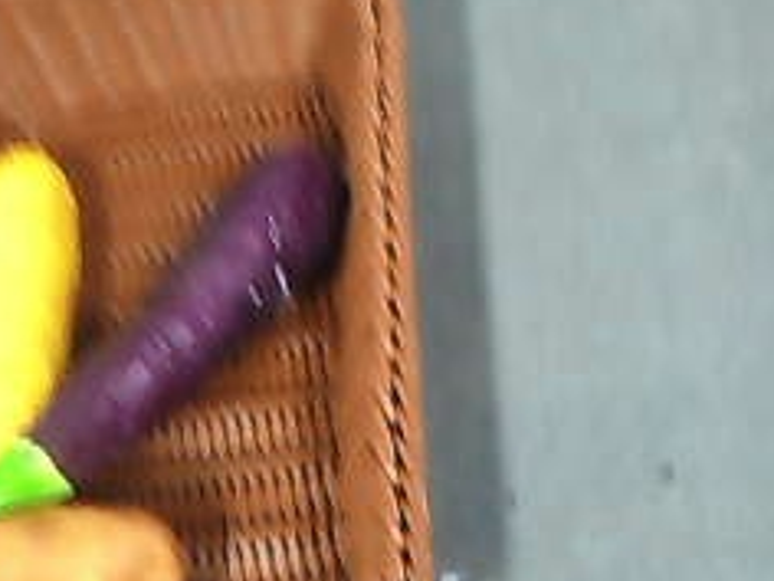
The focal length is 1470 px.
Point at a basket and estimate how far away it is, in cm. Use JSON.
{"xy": [159, 67], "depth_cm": 55.4}
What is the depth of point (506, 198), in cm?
54.1
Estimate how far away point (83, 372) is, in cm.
46.8
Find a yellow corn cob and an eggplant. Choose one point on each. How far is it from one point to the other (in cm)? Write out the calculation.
Yellow corn cob: at (14, 280), depth: about 49.1 cm
Eggplant: at (270, 241), depth: about 48.6 cm
Offset across the image: about 8.6 cm
Depth offset = 49.1 - 48.6 = 0.5 cm
Straight-line distance = sqrt(offset across the image^2 + depth offset^2) = sqrt(8.6^2 + 0.5^2) = 8.6 cm
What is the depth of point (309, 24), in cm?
54.3
